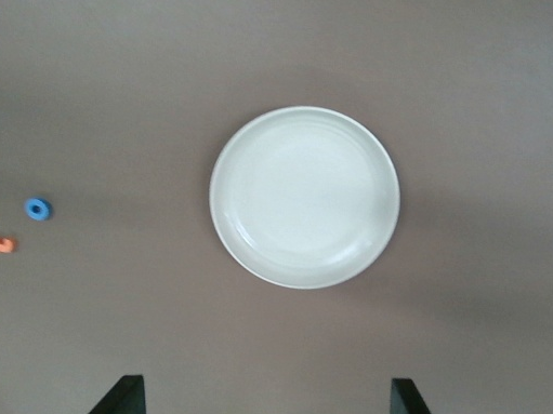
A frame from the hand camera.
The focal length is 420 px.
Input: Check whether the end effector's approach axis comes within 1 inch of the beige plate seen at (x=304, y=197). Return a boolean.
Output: false
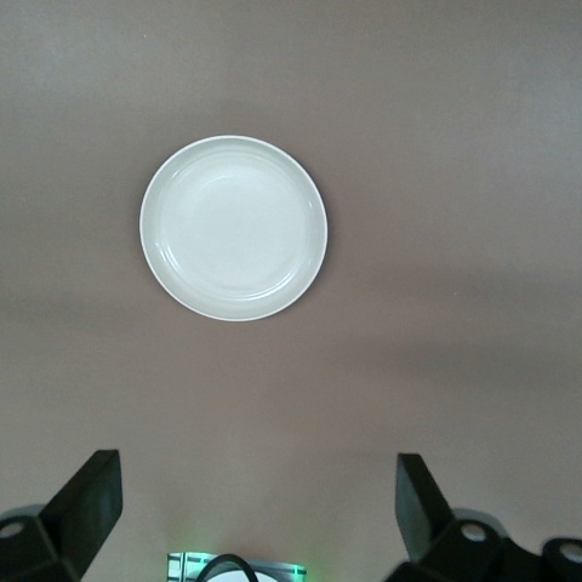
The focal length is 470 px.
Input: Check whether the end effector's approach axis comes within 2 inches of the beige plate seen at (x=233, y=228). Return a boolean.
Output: false
